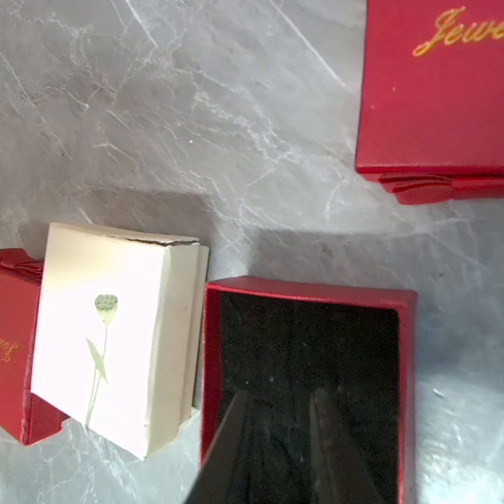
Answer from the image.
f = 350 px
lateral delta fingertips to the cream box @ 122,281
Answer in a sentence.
It's 75 mm to the left.

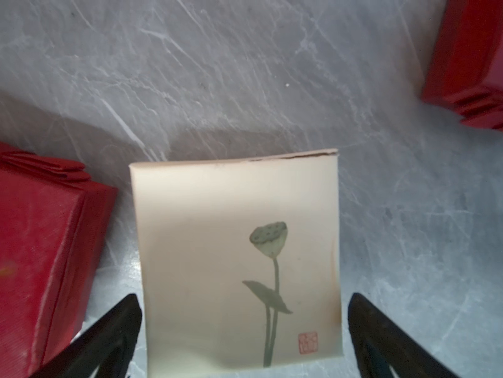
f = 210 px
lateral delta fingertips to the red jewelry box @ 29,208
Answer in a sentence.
It's 86 mm to the left.

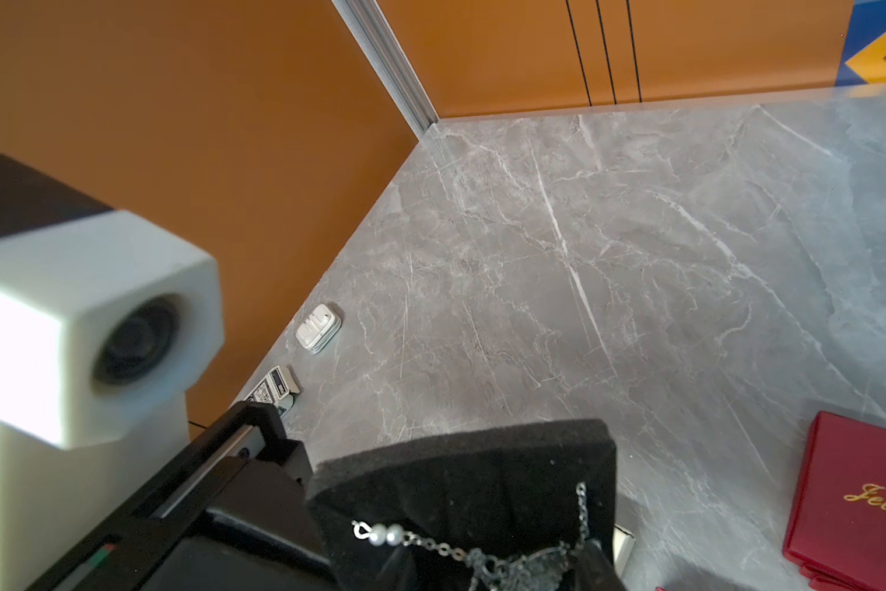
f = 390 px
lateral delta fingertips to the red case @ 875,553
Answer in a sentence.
It's 201 mm to the right.

